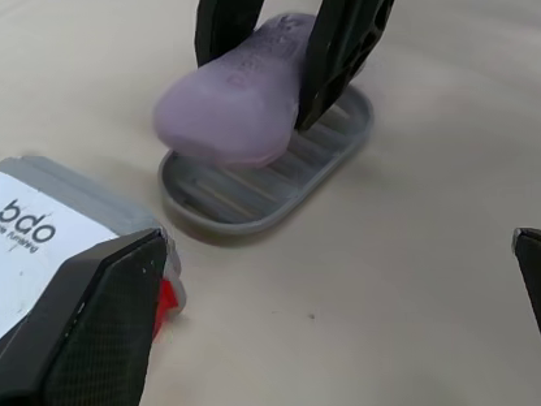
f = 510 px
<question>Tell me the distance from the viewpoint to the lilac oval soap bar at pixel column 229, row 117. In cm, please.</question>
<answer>15.0 cm</answer>
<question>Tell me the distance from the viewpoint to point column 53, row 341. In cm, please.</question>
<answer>6.3 cm</answer>
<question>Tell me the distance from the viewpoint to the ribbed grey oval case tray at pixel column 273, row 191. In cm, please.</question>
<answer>17.8 cm</answer>
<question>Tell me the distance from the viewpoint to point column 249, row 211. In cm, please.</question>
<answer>17.3 cm</answer>
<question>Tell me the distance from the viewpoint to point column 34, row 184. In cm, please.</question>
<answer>14.8 cm</answer>
